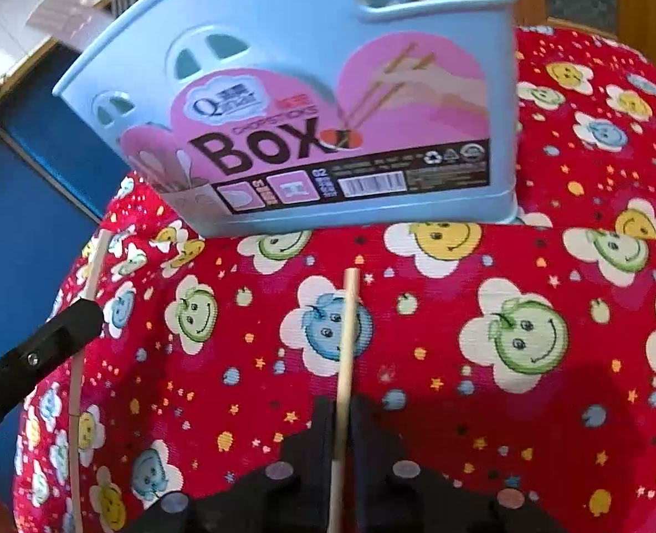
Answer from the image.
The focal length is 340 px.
Q1. Let me know whether the box seen at (326, 117) is farther from the camera than 60 mm. (yes/no)
A1. yes

Q2. For this image, determine the depth of the wooden chopstick seen at (348, 333).
A2. approximately 126 mm

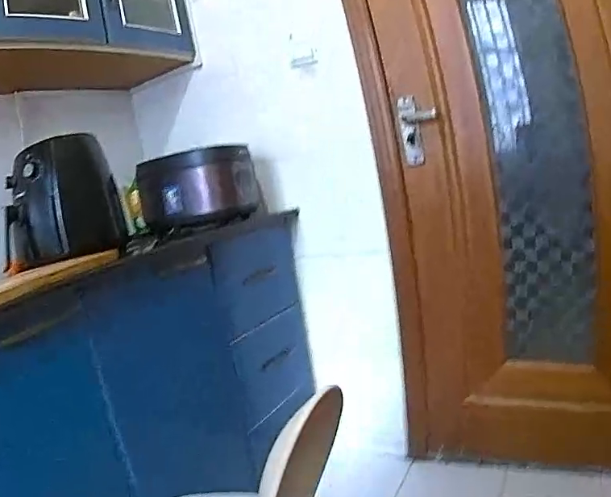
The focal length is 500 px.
Q3. Let me know whether the wooden door seen at (522, 152) is farther from the camera than 2000 mm. (yes/no)
A3. no

Q4. For this image, determine the depth of pixel (300, 323).
A4. approximately 1458 mm

